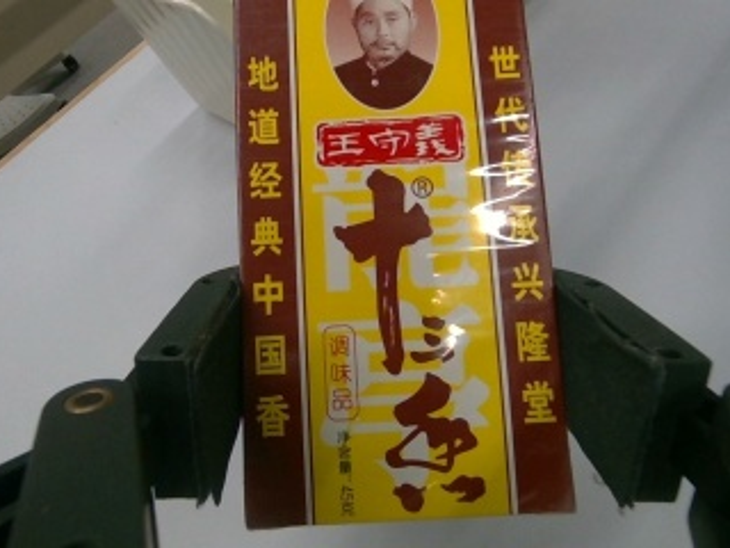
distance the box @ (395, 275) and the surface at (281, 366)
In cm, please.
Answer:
2.4 centimeters
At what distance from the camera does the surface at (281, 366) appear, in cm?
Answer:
7.9 centimeters
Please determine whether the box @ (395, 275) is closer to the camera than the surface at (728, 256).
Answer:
Yes
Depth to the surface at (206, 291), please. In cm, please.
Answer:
8.0 centimeters
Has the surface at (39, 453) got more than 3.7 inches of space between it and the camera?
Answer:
No
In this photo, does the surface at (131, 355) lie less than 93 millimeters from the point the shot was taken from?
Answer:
No
